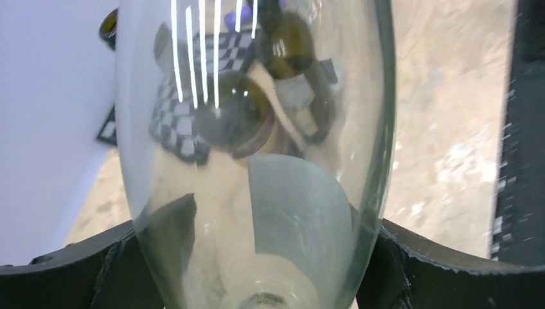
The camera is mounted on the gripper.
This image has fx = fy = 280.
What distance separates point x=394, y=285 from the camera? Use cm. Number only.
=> 8.3
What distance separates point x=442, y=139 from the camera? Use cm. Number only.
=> 34.1
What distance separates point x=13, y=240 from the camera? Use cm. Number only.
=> 52.9
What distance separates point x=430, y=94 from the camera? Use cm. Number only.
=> 36.8
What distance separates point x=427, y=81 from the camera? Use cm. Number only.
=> 37.6
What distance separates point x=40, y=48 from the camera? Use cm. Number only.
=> 52.4
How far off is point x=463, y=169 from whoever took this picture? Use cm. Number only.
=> 32.0
